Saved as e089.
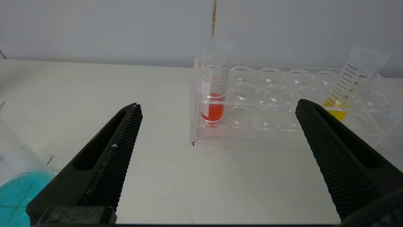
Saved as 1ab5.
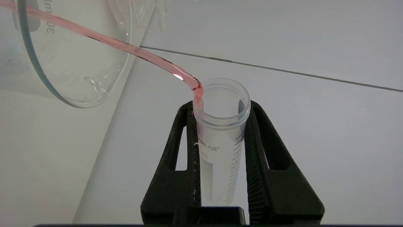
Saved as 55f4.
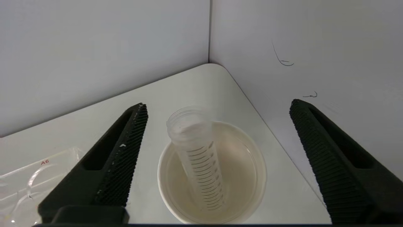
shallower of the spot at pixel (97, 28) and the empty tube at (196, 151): the empty tube at (196, 151)
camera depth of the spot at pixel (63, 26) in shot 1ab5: 8.3in
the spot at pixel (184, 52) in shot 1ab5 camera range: 16.9in
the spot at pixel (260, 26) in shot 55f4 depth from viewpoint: 7.7in
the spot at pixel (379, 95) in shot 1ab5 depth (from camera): 16.1in
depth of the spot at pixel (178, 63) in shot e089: 15.5in
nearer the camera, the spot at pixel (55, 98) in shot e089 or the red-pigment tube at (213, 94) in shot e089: the red-pigment tube at (213, 94) in shot e089
